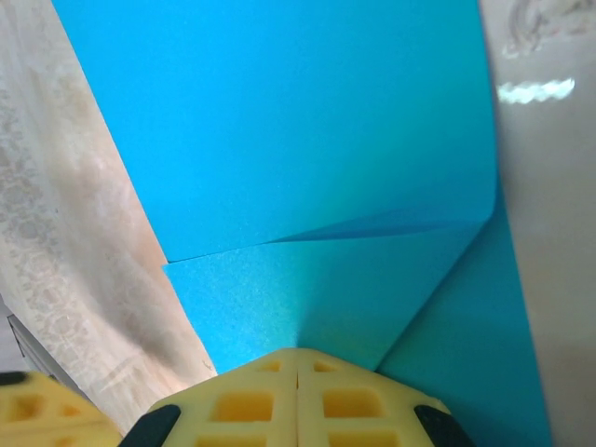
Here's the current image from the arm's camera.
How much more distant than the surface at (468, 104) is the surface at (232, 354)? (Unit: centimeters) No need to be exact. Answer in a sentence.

The distance from the camera to the surface at (232, 354) exceeds that to the surface at (468, 104) by 6 cm.

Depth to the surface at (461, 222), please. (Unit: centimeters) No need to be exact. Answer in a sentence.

The surface at (461, 222) has a depth from the camera of 5 cm.

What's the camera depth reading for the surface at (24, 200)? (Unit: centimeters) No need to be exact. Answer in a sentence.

The z-distance from the camera to the surface at (24, 200) is 25 cm.

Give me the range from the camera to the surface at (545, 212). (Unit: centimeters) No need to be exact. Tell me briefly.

The depth of the surface at (545, 212) is 5 cm.

